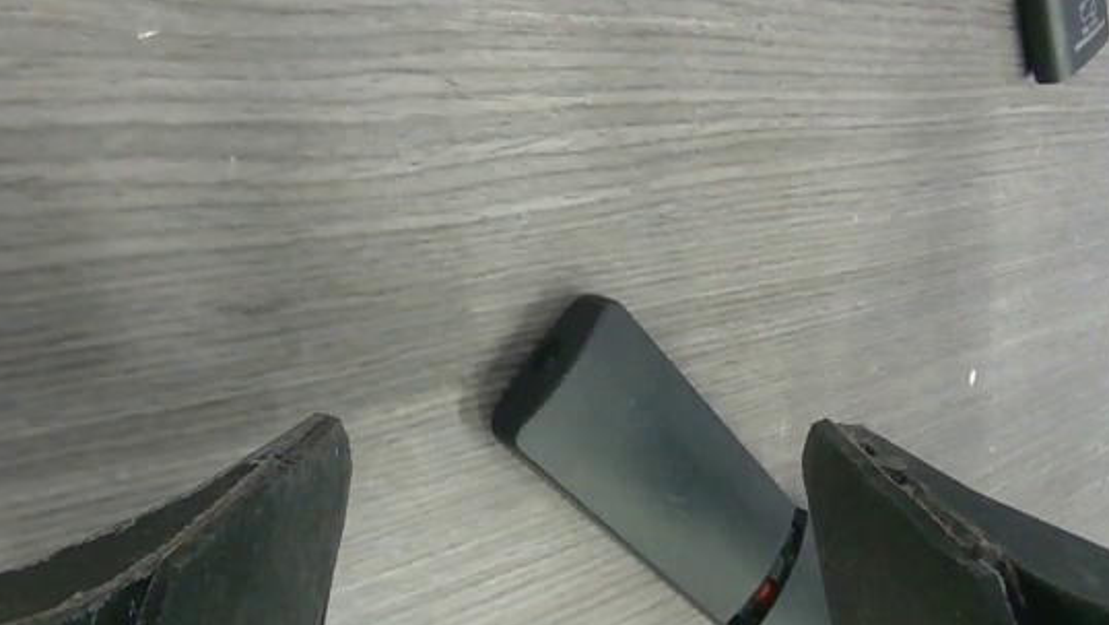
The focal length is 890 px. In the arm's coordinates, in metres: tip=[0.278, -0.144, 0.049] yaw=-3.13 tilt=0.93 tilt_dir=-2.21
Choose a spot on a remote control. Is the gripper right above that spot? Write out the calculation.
Remote control: pixel (664, 483)
Spot straight below the gripper: (464, 392)
Offset right in the image ≈ 0.043 m
Offset up in the image ≈ -0.025 m
Image right, in the arm's axes = (cos(yaw), sin(yaw)) = (cos(-3.13), sin(-3.13)) = (-1.000, -0.012)
Image up, in the arm's axes = (-sin(yaw), cos(yaw)) = (0.012, -1.000)
Move = offset right · image right + offset up · image up = 0.043 · (-1.000, -0.012) + (-0.025) · (0.012, -1.000) = (-0.043, 0.024) m
Goal = tip + move = (0.278, -0.144) + (-0.043, 0.024) = (0.235, -0.120) m
Distance to move = √((-0.043)² + 0.024²) = 0.049 m
Lined up (within 0.02 m)? 0.049 ≥ 0.02, so no
